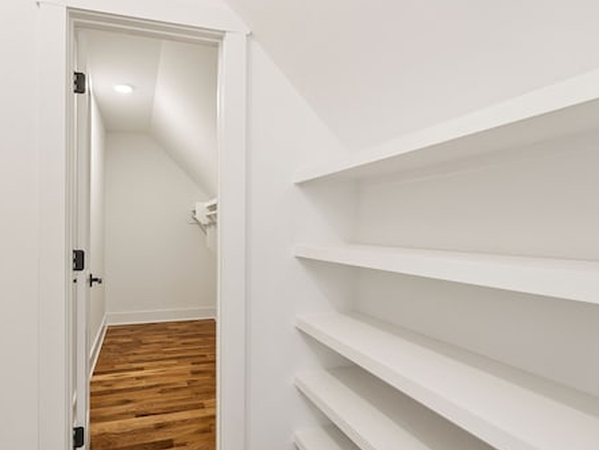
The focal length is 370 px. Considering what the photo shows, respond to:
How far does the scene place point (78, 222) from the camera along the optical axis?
1.34 m

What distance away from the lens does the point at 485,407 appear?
0.84 m

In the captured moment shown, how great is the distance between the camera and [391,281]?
1527 millimetres

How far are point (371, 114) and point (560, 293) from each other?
88 centimetres

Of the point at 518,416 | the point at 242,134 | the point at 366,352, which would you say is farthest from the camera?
the point at 242,134

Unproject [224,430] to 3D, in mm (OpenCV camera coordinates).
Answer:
(-298, 804, 1421)

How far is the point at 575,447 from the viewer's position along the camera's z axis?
2.32ft

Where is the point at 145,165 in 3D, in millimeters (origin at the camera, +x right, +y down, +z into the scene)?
(-1760, -671, 4055)

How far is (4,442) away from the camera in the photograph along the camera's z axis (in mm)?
1130

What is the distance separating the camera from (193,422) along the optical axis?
6.58ft

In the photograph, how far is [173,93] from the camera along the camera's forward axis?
266 cm

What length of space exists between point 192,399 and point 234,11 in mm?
2133

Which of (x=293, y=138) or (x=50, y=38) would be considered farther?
(x=293, y=138)

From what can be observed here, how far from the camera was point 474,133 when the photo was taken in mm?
840

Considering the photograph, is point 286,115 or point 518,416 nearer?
point 518,416

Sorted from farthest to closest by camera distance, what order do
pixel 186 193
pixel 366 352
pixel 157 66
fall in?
pixel 186 193 > pixel 157 66 > pixel 366 352

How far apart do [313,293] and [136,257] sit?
3.06 meters

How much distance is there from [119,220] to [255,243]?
10.00 feet

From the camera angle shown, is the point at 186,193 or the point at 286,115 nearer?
the point at 286,115

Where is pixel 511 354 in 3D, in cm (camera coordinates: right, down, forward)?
(57, 36, 110)

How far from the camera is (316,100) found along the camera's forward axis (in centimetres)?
154

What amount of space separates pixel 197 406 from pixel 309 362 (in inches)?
40.5

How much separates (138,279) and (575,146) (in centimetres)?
397
